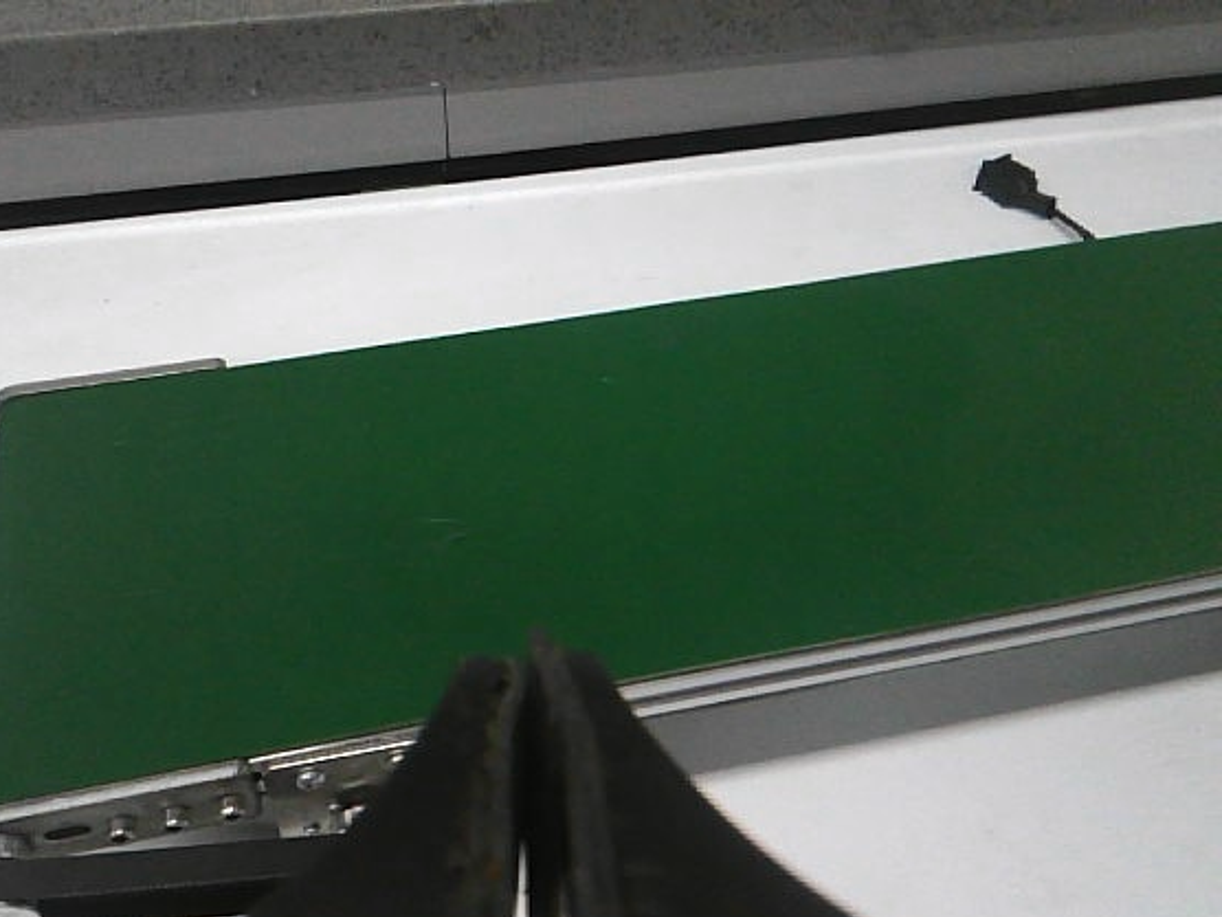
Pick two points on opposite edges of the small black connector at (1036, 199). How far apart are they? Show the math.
Physical span ≈ 5.9 cm
Edges: (981, 166), (1086, 229)
Apparent span = √((1086 − 981)² + (229 − 166)²) = 122 px
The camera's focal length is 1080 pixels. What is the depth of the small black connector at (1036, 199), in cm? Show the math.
Depth = focal length × physical span ÷ apparent span = 1080 × 5.9 ÷ 122 = 52.2 cm
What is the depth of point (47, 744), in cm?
29.2
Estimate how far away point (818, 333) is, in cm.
39.2
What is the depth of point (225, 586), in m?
0.325
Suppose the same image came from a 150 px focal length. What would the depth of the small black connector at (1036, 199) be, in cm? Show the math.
Depth = focal length × physical span ÷ apparent span = 150 × 5.9 ÷ 122 = 7.3 cm
